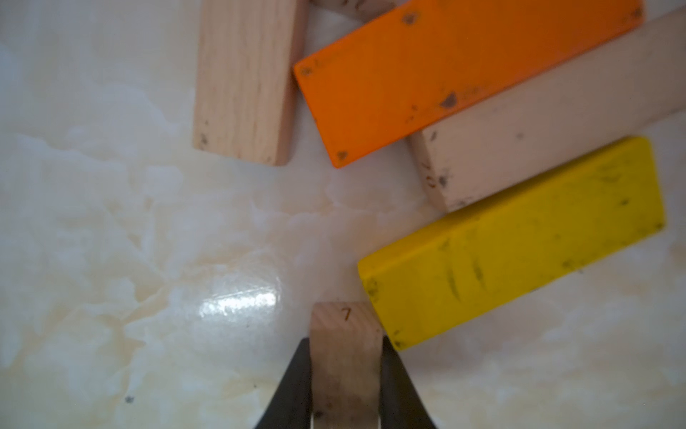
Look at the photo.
Give me the range from the camera to the orange block at (x=445, y=66). Tell me briefly.

Around 6.4 cm.

Which is closest to the camera between the spot at (x=192, y=383) and the spot at (x=274, y=104)? Answer in a sentence.

The spot at (x=274, y=104) is the nearer one.

Distance, the plain wood block at (x=346, y=319) to the orange block at (x=445, y=66)? Tell me briefly.

7.8 cm

